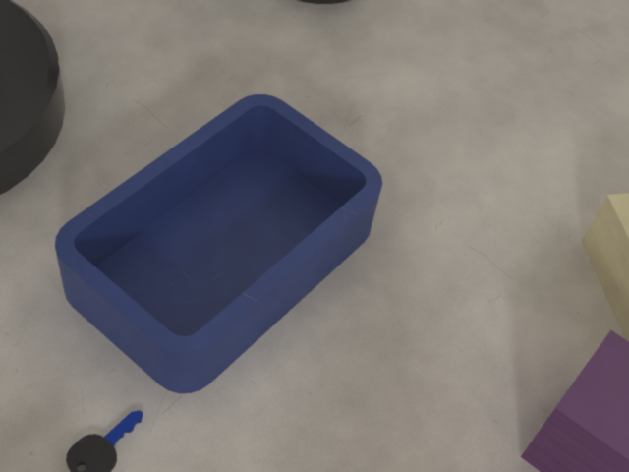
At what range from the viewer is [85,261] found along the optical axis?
381 millimetres

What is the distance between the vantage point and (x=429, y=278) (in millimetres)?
438

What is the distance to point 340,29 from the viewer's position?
0.539 m

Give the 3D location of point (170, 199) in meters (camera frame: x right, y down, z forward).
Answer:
(-0.069, -0.018, 0.435)

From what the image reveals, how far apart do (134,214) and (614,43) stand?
32.4 centimetres

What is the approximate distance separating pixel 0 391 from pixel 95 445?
0.161 ft

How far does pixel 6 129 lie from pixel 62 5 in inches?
5.36

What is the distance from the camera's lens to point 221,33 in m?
0.526

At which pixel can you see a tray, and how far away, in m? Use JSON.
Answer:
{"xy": [217, 240], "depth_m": 0.434}

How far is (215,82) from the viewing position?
1.647 feet

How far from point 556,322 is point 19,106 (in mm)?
275

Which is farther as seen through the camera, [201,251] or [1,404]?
[201,251]

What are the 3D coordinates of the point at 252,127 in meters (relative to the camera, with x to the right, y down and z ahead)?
(-0.031, -0.055, 0.456)

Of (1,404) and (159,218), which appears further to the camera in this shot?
(159,218)

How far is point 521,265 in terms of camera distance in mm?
449

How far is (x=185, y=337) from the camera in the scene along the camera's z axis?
0.364 meters

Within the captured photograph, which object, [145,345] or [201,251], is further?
[201,251]

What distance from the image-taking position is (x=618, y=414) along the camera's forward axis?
13.80 inches
